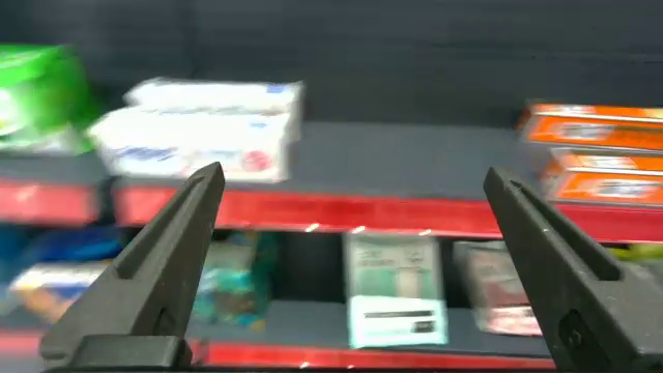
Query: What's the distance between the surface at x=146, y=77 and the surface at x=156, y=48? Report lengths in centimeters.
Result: 5.1 cm.
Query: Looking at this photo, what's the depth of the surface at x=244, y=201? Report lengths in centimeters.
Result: 36.9 cm.
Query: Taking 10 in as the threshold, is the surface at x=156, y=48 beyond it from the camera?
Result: Yes.
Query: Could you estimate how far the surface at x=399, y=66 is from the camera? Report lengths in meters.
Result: 0.561 m.
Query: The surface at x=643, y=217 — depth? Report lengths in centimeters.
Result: 35.3 cm.
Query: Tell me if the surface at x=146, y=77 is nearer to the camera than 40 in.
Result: Yes.
